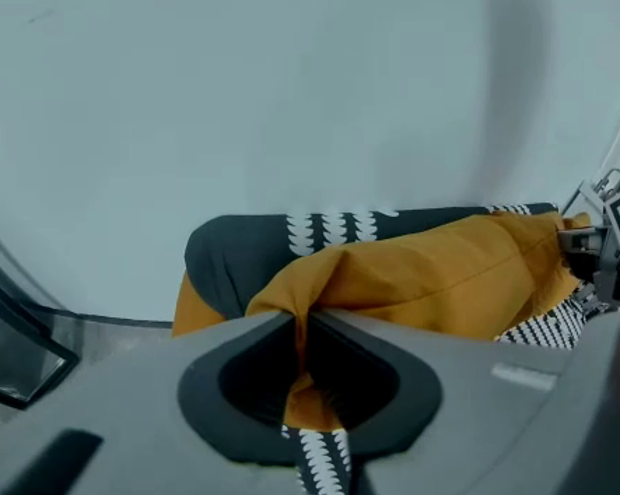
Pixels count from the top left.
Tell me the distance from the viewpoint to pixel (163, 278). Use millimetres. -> roughly 480 millimetres
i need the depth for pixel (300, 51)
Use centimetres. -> roughly 19.4 centimetres
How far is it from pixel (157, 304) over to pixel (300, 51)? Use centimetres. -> roughly 73.8 centimetres
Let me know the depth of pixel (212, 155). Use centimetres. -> roughly 27.8 centimetres
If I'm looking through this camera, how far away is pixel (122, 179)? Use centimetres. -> roughly 26.4 centimetres
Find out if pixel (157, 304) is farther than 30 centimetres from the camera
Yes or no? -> yes
